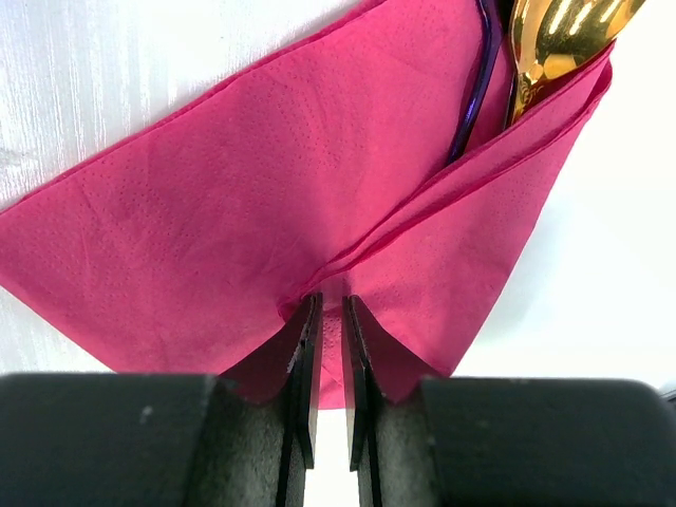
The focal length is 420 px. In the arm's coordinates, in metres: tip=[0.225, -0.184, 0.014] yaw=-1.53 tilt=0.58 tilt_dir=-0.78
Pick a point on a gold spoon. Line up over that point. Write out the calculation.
Gold spoon: at (557, 36)
Where the gripper would land: (325, 301)
Error right in the picture: about 0.070 m
Error up in the picture: about 0.087 m
Picture right, in the arm's axes = (cos(yaw), sin(yaw)) = (cos(-1.53), sin(-1.53)) = (0.041, -0.999)
Picture up, in the arm's axes = (-sin(yaw), cos(yaw)) = (0.999, 0.041)
Move = error right * picture right + error up * picture up = 0.070 * (0.041, -0.999) + 0.087 * (0.999, 0.041) = (0.090, -0.066) m
Goal = tip + move = (0.225, -0.184) + (0.090, -0.066) = (0.315, -0.250) m
Length of the move = sqrt(0.090^2 + (-0.066)^2) = 0.112 m
Lined up before moving (within 0.02 m)? 0.112 >= 0.02, so no
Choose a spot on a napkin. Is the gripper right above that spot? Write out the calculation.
Napkin: at (170, 252)
Where the gripper would land: (325, 301)
Error right in the picture: about -0.048 m
Error up in the picture: about 0.032 m
Picture right, in the arm's axes = (cos(yaw), sin(yaw)) = (cos(-1.53), sin(-1.53)) = (0.041, -0.999)
Picture up, in the arm's axes = (-sin(yaw), cos(yaw)) = (0.999, 0.041)
Move = error right * picture right + error up * picture up = -0.048 * (0.041, -0.999) + 0.032 * (0.999, 0.041) = (0.030, 0.049) m
Goal = tip + move = (0.225, -0.184) + (0.030, 0.049) = (0.255, -0.135) m
Length of the move = sqrt(0.030^2 + 0.049^2) = 0.057 m
Lined up (within 0.02 m)? 0.057 >= 0.02, so no
